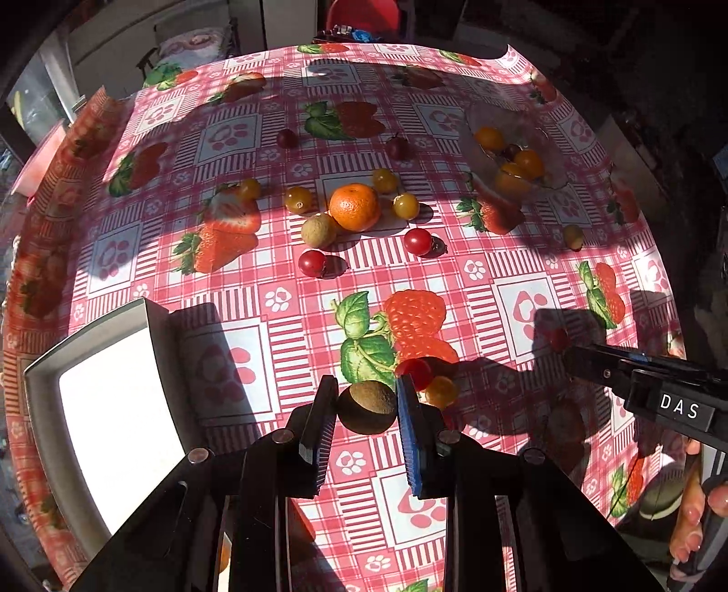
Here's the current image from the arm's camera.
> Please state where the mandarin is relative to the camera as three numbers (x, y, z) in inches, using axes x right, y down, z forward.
(-0.3, -2.9, 7.4)
